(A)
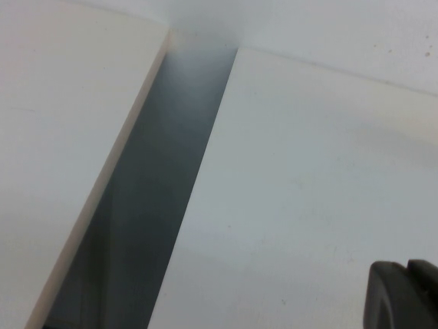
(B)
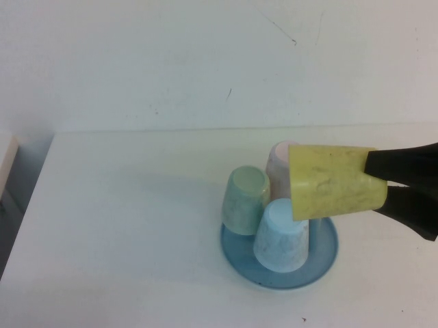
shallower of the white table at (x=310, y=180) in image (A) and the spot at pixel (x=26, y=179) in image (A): the spot at pixel (x=26, y=179) in image (A)
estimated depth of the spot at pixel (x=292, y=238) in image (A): 13.2 inches
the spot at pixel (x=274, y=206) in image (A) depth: 14.3 inches
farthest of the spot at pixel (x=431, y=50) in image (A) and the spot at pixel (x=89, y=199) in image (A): the spot at pixel (x=431, y=50) in image (A)
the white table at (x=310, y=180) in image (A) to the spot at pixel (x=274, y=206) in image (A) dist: 2.1 inches
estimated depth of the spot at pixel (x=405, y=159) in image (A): 17.8 inches
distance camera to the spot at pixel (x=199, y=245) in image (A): 12.4 inches
